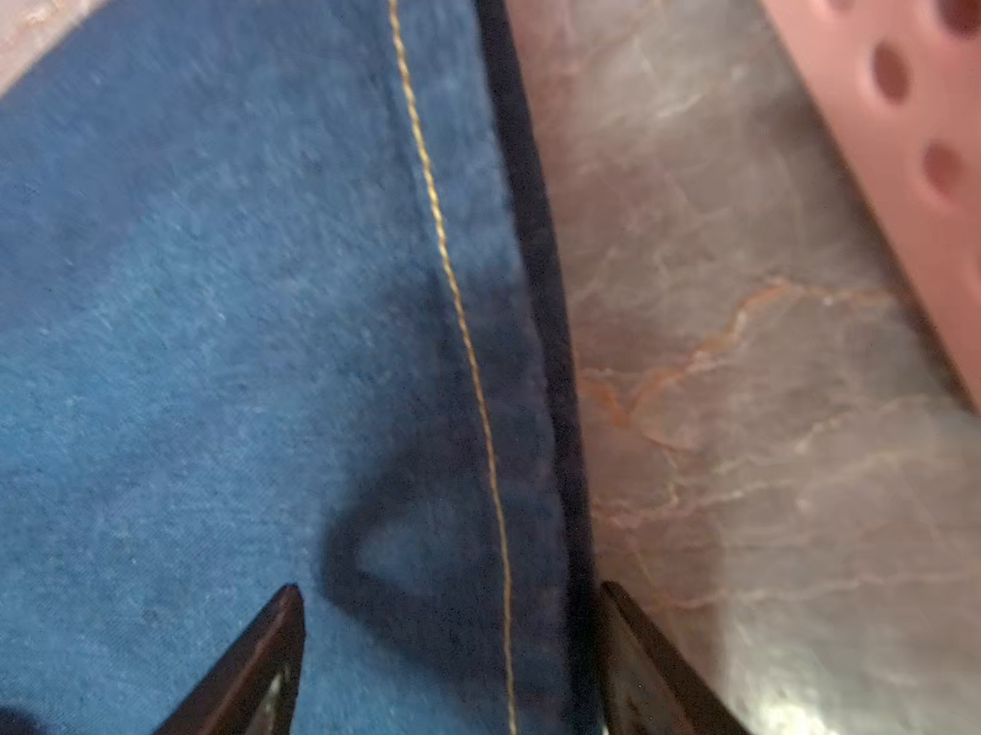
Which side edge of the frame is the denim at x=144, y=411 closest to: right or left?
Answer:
Left.
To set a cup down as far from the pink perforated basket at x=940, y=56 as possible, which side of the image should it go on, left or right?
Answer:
Left.
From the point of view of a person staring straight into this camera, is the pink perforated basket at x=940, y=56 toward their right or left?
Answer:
Left.
